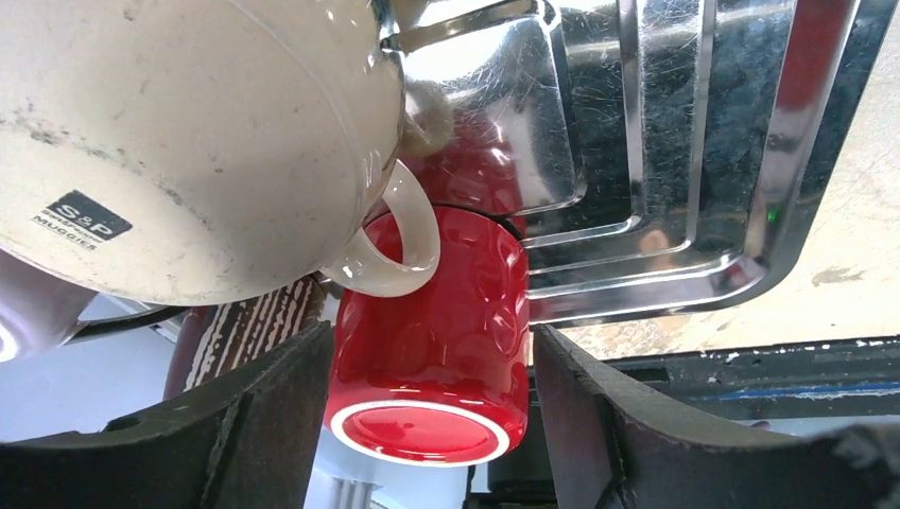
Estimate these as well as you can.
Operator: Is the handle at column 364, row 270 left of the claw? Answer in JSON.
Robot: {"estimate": true}
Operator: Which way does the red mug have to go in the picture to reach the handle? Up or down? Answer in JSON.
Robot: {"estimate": "up"}
